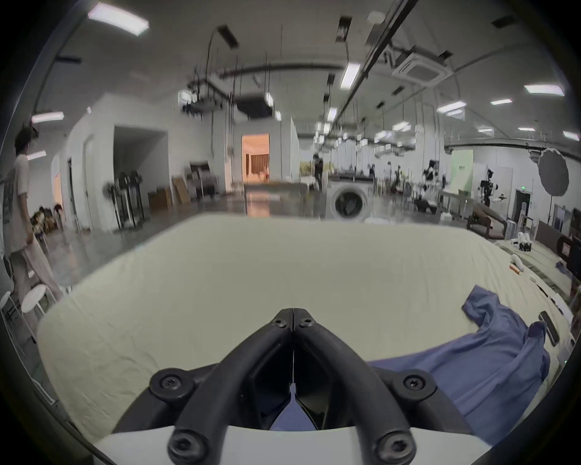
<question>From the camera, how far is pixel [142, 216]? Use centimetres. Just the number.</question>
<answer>305</answer>
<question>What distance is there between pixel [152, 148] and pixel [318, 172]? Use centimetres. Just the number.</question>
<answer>612</answer>
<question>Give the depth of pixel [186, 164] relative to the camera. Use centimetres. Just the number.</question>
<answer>495</answer>
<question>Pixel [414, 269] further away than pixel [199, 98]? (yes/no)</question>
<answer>No.</answer>
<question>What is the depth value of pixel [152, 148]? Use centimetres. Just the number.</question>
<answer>394</answer>
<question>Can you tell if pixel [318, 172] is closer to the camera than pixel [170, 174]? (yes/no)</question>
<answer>No.</answer>
